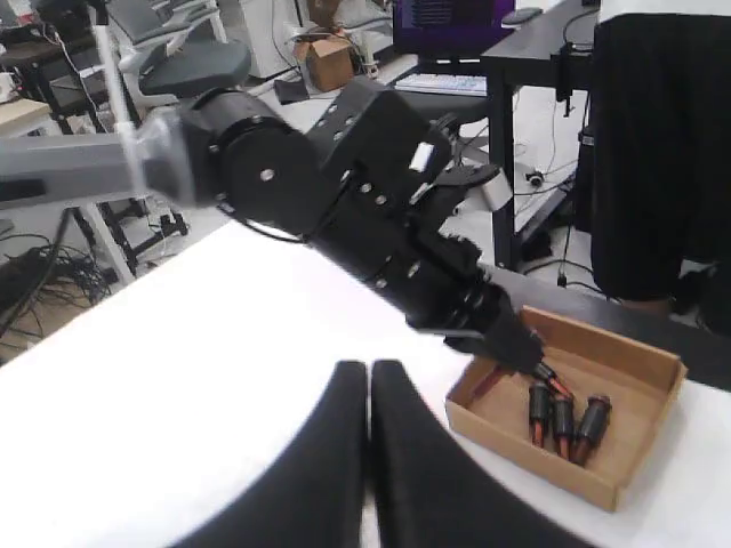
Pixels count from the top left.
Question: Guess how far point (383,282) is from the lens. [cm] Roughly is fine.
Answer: 37 centimeters

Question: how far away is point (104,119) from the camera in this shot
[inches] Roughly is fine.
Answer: 97 inches

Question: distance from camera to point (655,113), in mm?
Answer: 859 millimeters

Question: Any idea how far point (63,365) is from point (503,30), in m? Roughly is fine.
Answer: 1.85 meters

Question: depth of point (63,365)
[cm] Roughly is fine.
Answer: 72 centimeters

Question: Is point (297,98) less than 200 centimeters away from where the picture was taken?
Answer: no

